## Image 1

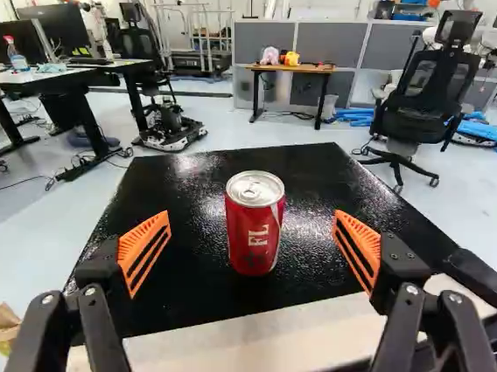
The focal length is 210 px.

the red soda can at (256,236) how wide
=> Roughly 5.4 centimetres
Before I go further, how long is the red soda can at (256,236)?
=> Roughly 11.3 centimetres
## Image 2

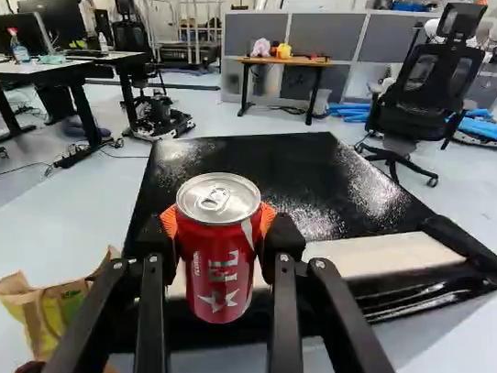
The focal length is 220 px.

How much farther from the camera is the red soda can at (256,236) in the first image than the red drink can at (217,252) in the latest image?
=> 6.0 centimetres
